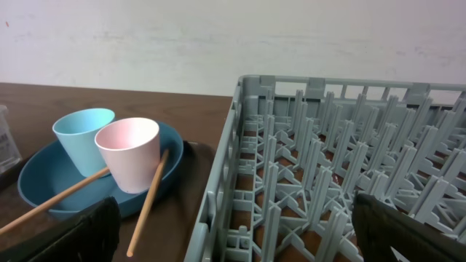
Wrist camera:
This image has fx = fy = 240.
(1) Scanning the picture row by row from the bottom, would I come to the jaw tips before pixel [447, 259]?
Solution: no
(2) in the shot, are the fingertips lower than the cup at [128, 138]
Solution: yes
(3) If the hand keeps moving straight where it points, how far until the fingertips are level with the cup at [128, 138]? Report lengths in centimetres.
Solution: 22.0 cm
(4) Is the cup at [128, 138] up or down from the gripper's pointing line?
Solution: down
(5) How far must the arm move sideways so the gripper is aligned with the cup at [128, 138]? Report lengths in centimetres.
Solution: 14.4 cm left
